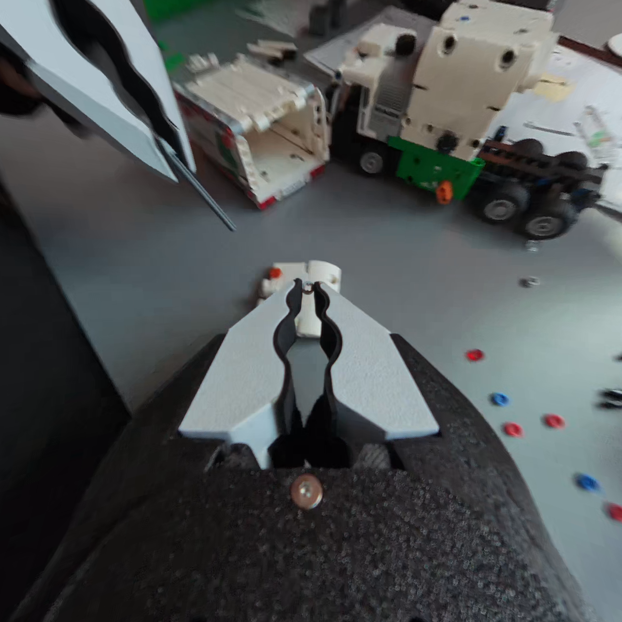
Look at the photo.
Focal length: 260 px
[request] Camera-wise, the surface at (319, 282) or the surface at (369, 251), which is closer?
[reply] the surface at (319, 282)
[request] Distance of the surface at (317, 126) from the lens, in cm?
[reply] 20.5 cm
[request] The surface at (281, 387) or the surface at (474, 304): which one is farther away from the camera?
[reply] the surface at (474, 304)
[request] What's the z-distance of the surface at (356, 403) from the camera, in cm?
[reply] 7.0 cm
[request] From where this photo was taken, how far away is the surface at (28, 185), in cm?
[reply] 24.7 cm
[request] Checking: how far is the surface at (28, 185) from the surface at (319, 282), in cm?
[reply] 31.1 cm
